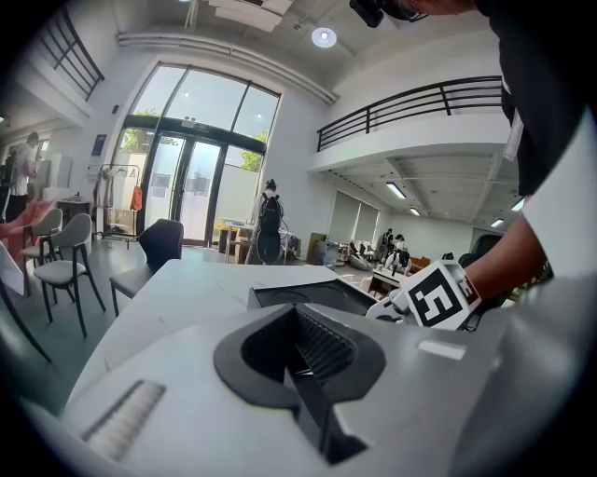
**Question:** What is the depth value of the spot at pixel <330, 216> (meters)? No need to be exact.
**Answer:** approximately 4.6 m

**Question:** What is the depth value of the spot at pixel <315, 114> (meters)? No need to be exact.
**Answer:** approximately 3.5 m

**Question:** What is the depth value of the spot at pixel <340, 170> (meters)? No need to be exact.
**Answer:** approximately 3.9 m

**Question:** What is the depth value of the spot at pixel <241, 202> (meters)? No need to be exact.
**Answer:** approximately 3.4 m

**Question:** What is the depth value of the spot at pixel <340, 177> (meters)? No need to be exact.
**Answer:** approximately 4.6 m

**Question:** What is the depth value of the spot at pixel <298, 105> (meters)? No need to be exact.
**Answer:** approximately 3.2 m

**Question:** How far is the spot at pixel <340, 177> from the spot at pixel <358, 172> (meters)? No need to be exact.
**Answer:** approximately 0.9 m

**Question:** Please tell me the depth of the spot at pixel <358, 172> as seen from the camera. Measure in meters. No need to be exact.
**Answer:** approximately 3.7 m

